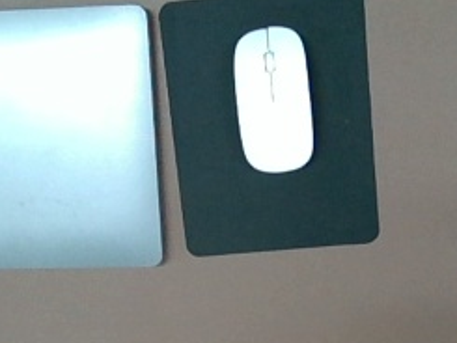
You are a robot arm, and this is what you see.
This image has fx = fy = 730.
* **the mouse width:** 6 centimetres
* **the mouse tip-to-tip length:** 11 centimetres
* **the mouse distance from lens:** 57 centimetres
